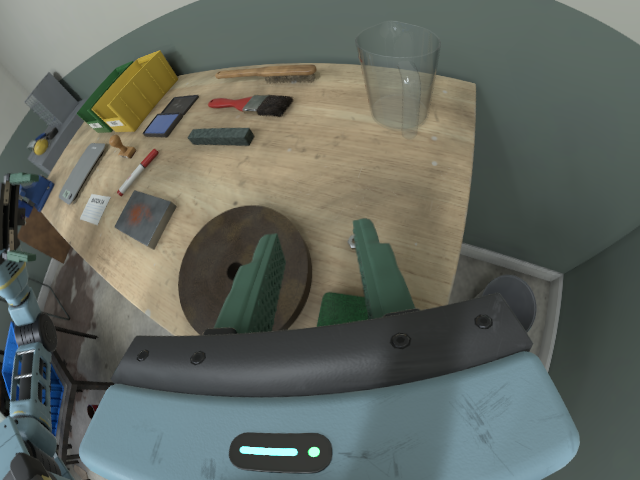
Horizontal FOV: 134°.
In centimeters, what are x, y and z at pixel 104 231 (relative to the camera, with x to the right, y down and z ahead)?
(-48.6, -1.9, 48.4)

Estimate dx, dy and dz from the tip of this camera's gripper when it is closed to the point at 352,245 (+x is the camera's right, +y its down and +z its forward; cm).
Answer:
(4.2, 0.6, 18.8)

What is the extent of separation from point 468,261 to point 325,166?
3.341ft

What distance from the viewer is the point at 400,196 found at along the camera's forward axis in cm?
36.2

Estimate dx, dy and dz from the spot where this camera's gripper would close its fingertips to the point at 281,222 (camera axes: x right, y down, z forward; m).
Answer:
(-0.049, -0.024, 0.204)

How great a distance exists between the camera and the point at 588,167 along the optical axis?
17.08 inches

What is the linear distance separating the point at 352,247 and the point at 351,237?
1.3 centimetres

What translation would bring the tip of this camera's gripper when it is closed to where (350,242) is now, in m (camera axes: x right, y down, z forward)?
(0.040, 0.002, 0.190)

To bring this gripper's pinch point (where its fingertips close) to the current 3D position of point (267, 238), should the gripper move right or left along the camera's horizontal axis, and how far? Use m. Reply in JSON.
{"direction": "left", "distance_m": 0.027}

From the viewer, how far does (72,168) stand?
0.687 meters

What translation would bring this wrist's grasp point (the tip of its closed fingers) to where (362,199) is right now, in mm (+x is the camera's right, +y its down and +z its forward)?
(60, -57, 219)

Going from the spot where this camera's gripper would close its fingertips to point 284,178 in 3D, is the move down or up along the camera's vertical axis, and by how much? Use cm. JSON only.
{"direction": "up", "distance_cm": 9.7}

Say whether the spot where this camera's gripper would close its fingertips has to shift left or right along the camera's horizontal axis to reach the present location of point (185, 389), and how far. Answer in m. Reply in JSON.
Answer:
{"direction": "left", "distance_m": 0.031}

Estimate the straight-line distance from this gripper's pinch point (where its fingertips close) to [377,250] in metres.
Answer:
0.047

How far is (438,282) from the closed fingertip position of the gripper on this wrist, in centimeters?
21.6

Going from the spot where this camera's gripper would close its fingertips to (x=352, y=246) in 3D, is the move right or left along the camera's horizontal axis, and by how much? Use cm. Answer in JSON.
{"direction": "right", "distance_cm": 4.2}

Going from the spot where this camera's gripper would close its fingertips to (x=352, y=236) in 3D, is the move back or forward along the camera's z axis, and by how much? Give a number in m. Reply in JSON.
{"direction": "forward", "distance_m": 0.192}

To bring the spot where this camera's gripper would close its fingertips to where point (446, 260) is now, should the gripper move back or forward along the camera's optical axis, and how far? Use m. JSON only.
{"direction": "forward", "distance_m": 0.161}

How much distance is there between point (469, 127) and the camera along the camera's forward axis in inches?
15.12
